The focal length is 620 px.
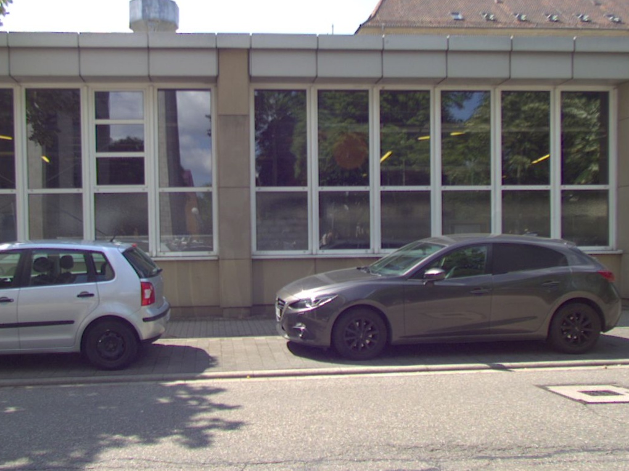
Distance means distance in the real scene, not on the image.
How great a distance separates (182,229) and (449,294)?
5.36 metres

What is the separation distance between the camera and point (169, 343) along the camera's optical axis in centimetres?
804

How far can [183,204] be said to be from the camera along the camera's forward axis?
1102 cm

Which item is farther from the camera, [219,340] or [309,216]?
[309,216]

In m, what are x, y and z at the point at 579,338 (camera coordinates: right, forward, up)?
(3.20, 7.85, -1.23)

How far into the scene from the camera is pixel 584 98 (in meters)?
13.9

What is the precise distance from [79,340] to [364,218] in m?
7.21

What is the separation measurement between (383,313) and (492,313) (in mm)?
1370

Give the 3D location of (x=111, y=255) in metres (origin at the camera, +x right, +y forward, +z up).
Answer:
(-2.35, 6.92, -0.22)

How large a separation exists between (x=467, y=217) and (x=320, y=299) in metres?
6.74

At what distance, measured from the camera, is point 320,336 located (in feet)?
24.1

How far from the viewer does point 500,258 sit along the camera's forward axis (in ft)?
25.5

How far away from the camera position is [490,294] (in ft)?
25.0

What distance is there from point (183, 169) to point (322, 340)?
17860mm

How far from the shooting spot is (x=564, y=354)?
24.2ft

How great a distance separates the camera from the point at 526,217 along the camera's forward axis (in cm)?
1344

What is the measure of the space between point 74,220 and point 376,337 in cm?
616

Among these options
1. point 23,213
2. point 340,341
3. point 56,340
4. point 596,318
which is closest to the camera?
point 56,340

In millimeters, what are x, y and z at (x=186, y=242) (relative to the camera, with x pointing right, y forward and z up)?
(-2352, 11076, -133)

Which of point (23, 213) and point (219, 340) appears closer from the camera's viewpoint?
point (219, 340)

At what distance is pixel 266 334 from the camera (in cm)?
865

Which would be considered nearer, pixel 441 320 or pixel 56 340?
pixel 56 340

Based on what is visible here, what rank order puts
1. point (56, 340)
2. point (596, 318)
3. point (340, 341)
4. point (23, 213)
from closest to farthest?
1. point (56, 340)
2. point (340, 341)
3. point (596, 318)
4. point (23, 213)
